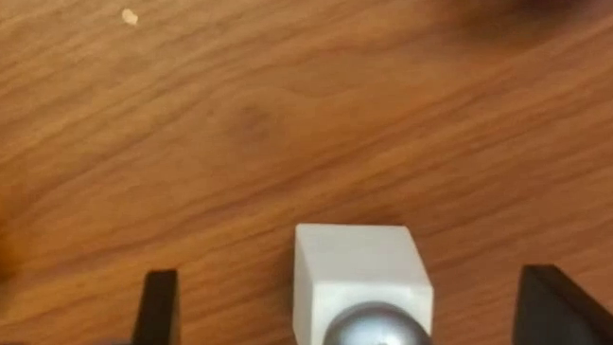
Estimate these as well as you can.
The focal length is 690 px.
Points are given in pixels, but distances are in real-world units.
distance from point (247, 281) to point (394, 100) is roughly 8 centimetres
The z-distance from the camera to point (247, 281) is 23 centimetres.
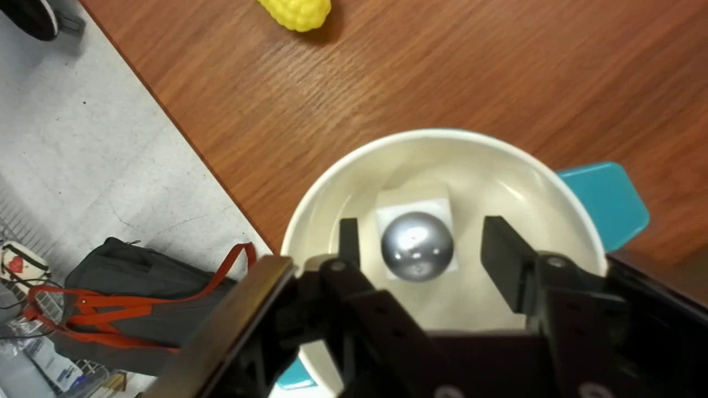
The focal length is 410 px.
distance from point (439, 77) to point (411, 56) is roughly 2 centimetres
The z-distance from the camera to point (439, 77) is 21 centimetres.
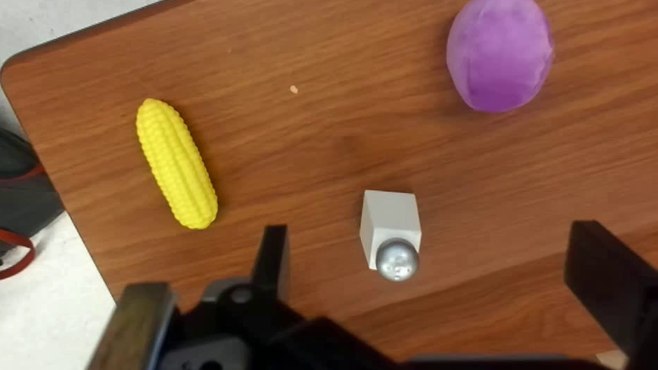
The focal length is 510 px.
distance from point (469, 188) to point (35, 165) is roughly 94 centimetres
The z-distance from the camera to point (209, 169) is 36 centimetres.
